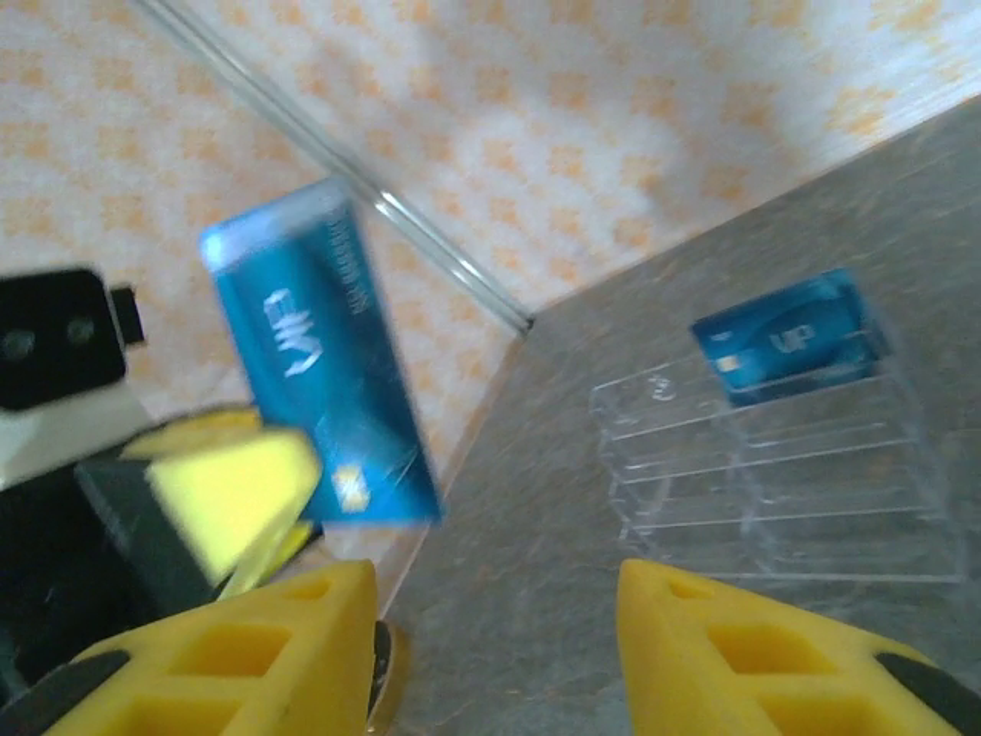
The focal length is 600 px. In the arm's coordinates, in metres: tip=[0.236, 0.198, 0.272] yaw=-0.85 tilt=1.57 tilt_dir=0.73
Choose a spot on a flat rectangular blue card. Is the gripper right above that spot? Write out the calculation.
Flat rectangular blue card: pixel (314, 370)
Where the gripper would land: below the picture
Offset right in the picture ≈ -0.030 m
Offset up in the picture ≈ 0.069 m
Picture right, in the arm's axes = (cos(yaw), sin(yaw)) = (cos(-0.85), sin(-0.85)) = (0.660, -0.751)
Picture up, in the arm's axes = (-sin(yaw), cos(yaw)) = (0.751, 0.660)
Move = offset right × picture right + offset up × picture up = -0.030 × (0.660, -0.751) + 0.069 × (0.751, 0.660) = (0.032, 0.068) m
Goal = tip + move = (0.236, 0.198) + (0.032, 0.068) = (0.268, 0.266) m
Length of the move = √(0.032² + 0.068²) = 0.075 m
Lined up (within 0.02 m)? 0.075 ≥ 0.02, so no
